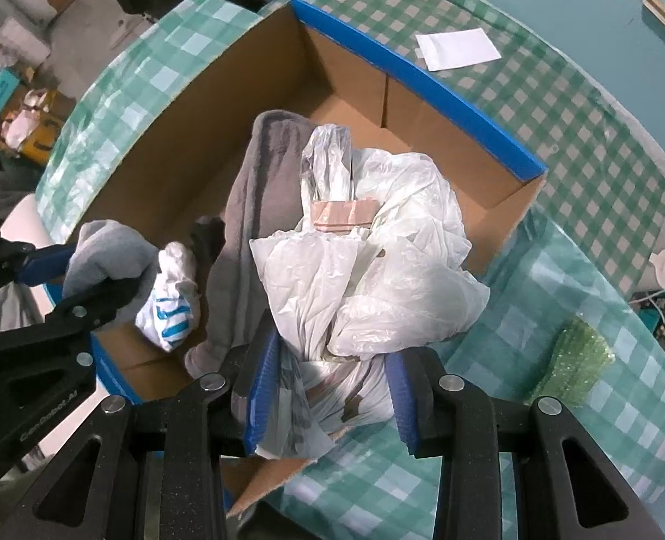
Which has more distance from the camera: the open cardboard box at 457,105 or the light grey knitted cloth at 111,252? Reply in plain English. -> Of the light grey knitted cloth at 111,252 and the open cardboard box at 457,105, the more distant from the viewpoint is the open cardboard box.
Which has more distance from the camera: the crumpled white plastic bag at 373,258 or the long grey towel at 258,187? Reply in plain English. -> Of the long grey towel at 258,187 and the crumpled white plastic bag at 373,258, the more distant from the viewpoint is the long grey towel.
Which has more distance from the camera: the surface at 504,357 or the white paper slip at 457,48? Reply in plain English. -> Of the white paper slip at 457,48 and the surface at 504,357, the more distant from the viewpoint is the white paper slip at 457,48.
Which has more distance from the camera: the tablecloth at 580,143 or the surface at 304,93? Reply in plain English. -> Of the surface at 304,93 and the tablecloth at 580,143, the more distant from the viewpoint is the tablecloth at 580,143.
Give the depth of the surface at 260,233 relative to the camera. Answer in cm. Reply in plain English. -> Along the camera's viewing axis, the surface at 260,233 is 22.0 cm out.
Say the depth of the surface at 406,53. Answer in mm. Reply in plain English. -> Looking through the camera, the surface at 406,53 is about 641 mm away.
